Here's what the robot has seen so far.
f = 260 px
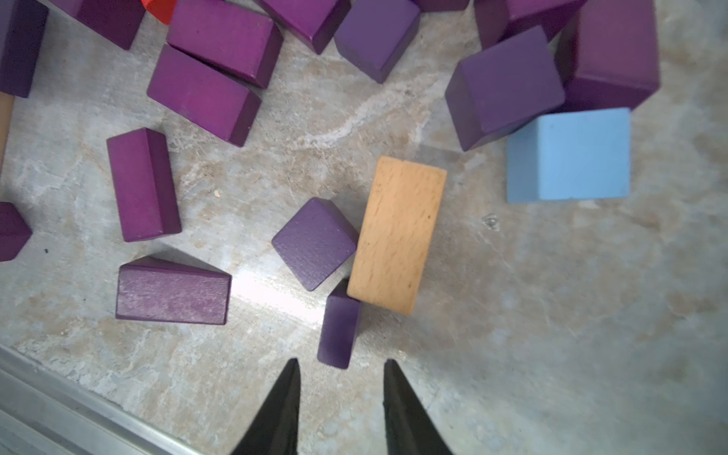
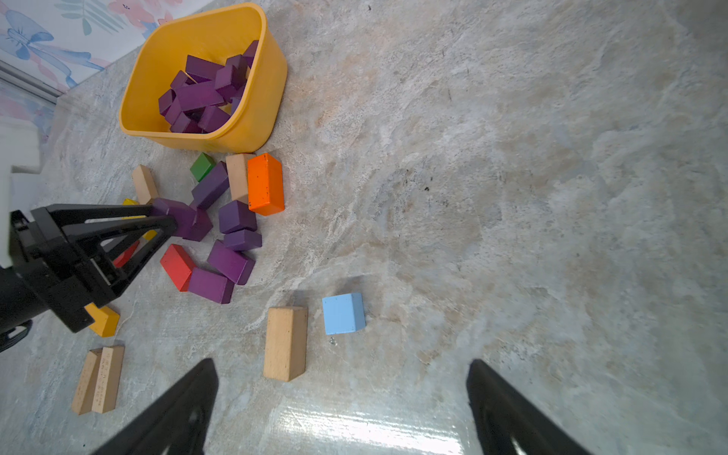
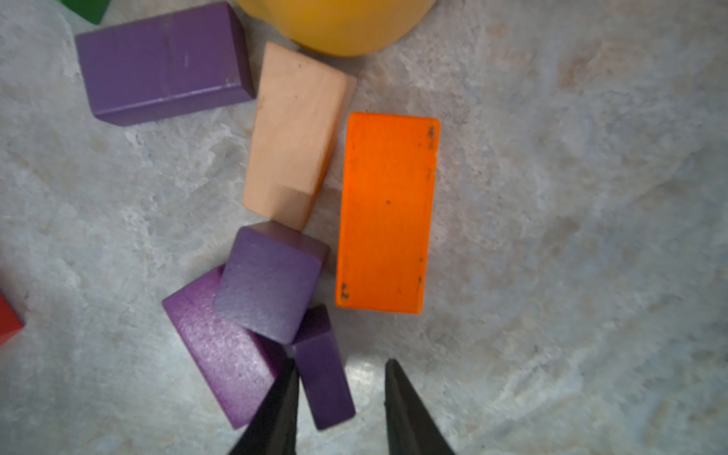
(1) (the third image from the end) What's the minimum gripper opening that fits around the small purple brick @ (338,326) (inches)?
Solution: 0.7 in.
